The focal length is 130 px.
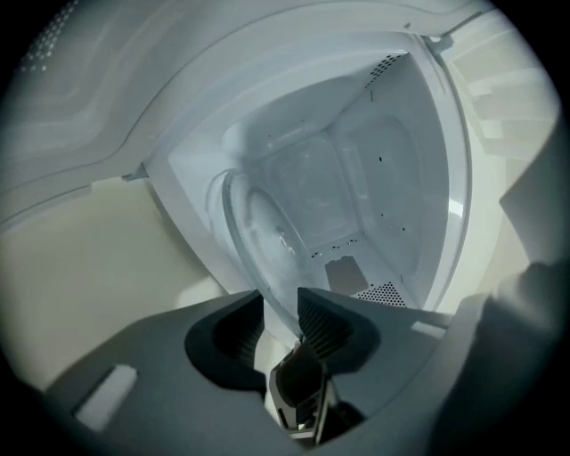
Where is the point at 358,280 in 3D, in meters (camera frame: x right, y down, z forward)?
(0.144, 0.105, 0.226)

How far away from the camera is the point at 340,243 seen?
34.3cm

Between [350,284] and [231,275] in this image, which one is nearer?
[231,275]

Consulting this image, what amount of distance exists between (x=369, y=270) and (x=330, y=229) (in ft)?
0.494

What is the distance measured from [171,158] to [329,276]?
12.11 inches

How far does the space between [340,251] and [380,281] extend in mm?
128

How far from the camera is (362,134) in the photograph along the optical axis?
15.4cm

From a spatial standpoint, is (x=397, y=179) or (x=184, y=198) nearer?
(x=184, y=198)

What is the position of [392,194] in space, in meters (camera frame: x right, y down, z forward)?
(0.167, -0.048, 0.170)

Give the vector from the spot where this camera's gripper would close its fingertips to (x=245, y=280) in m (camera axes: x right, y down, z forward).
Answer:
(-0.041, -0.006, 0.000)

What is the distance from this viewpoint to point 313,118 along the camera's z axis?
0.187 metres

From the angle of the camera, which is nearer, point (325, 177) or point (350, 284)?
point (350, 284)

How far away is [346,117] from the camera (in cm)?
15.3

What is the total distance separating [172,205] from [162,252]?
0.148ft

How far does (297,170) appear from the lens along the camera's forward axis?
0.303 meters

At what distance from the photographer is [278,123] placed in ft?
0.570

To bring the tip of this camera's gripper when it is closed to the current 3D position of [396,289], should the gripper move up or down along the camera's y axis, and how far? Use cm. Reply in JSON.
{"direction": "down", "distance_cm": 5.2}

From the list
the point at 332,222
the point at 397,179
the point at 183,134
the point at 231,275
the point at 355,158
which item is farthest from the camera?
the point at 332,222

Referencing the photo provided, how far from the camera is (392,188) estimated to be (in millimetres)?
163

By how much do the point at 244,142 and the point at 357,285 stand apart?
30.3 cm

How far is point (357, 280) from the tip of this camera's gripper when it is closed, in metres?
0.186

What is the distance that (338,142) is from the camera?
0.776 feet

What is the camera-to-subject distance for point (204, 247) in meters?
0.097

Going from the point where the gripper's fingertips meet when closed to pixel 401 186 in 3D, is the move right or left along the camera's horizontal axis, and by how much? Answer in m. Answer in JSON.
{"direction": "right", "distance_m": 0.147}

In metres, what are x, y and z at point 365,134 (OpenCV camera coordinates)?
(0.114, -0.128, 0.148)

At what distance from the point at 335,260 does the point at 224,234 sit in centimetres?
27.0

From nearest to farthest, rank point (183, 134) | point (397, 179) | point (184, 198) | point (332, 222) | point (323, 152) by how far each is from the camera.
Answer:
point (183, 134), point (184, 198), point (397, 179), point (323, 152), point (332, 222)
